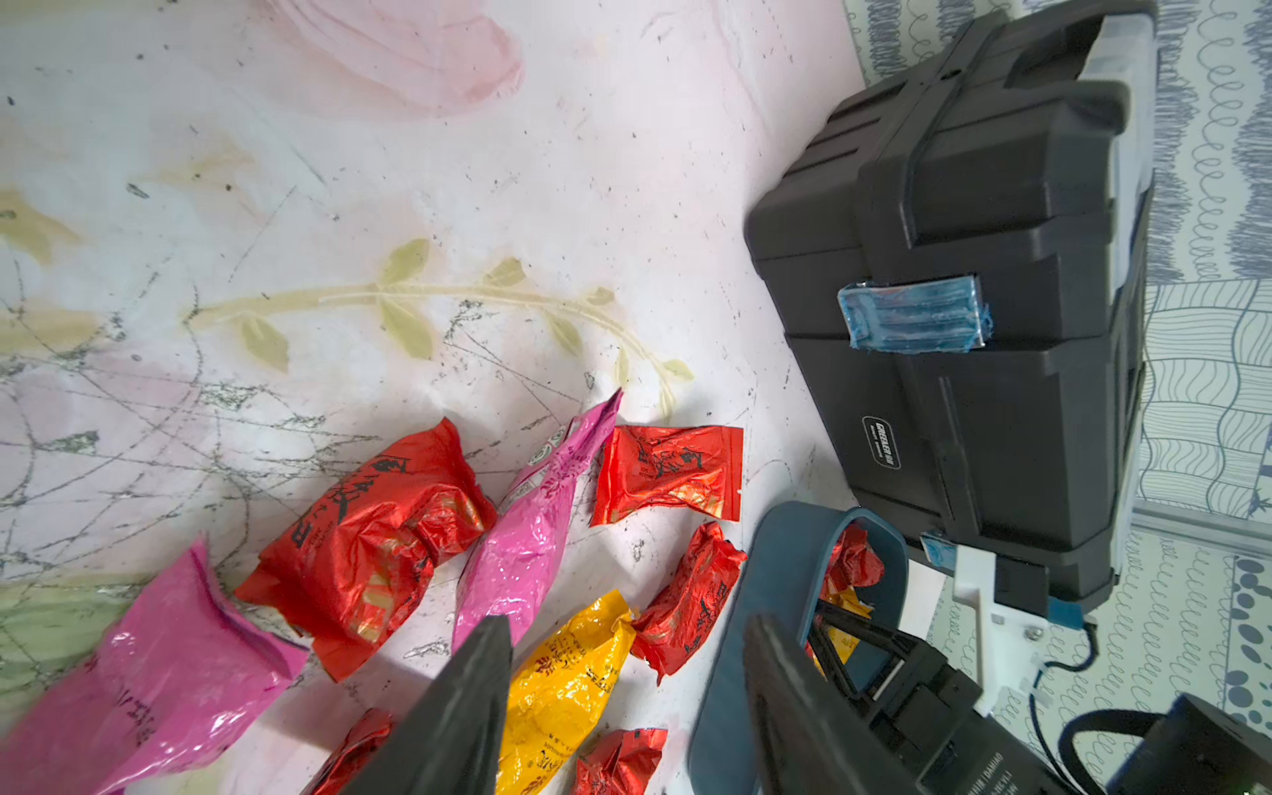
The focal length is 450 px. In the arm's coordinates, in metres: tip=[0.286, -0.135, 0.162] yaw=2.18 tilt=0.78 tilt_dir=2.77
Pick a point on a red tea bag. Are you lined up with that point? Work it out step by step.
Red tea bag: pixel (673, 468)
Spot straight below the gripper: (455, 508)
Error right in the image ≈ 0.135 m
Error up in the image ≈ -0.006 m, ignoring height (the point only appears above the landing spot because of the viewpoint)
Image right, in the arm's axes = (cos(yaw), sin(yaw)) = (cos(2.18), sin(2.18)) = (-0.572, 0.820)
Image up, in the arm's axes = (-sin(yaw), cos(yaw)) = (-0.820, -0.572)
Move = error right × image right + error up × image up = 0.135 × (-0.572, 0.820) + (-0.006) × (-0.820, -0.572) = (-0.072, 0.114) m
New position = tip + move = (0.286, -0.135) + (-0.072, 0.114) = (0.214, -0.021) m
Length of the move = √((-0.072)² + 0.114²) = 0.135 m
Lined up (within 0.02 m)? 0.135 ≥ 0.02, so no
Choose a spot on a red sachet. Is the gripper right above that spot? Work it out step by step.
Red sachet: pixel (673, 627)
Spot straight below the gripper: (455, 508)
Error right in the image ≈ 0.126 m
Error up in the image ≈ -0.095 m
Image right, in the arm's axes = (cos(yaw), sin(yaw)) = (cos(2.18), sin(2.18)) = (-0.572, 0.820)
Image up, in the arm's axes = (-sin(yaw), cos(yaw)) = (-0.820, -0.572)
Move = error right × image right + error up × image up = 0.126 × (-0.572, 0.820) + (-0.095) × (-0.820, -0.572) = (0.006, 0.158) m
New position = tip + move = (0.286, -0.135) + (0.006, 0.158) = (0.292, 0.023) m
Length of the move = √(0.006² + 0.158²) = 0.158 m
Lined up (within 0.02 m)? 0.158 ≥ 0.02, so no
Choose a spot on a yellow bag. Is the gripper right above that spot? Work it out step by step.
Yellow bag: pixel (563, 683)
Spot straight below the gripper: (455, 508)
Error right in the image ≈ 0.052 m
Error up in the image ≈ -0.096 m
Image right, in the arm's axes = (cos(yaw), sin(yaw)) = (cos(2.18), sin(2.18)) = (-0.572, 0.820)
Image up, in the arm's axes = (-sin(yaw), cos(yaw)) = (-0.820, -0.572)
Move = error right × image right + error up × image up = 0.052 × (-0.572, 0.820) + (-0.096) × (-0.820, -0.572) = (0.049, 0.098) m
New position = tip + move = (0.286, -0.135) + (0.049, 0.098) = (0.335, -0.037) m
Length of the move = √(0.049² + 0.098²) = 0.110 m
Lined up (within 0.02 m)? 0.110 ≥ 0.02, so no
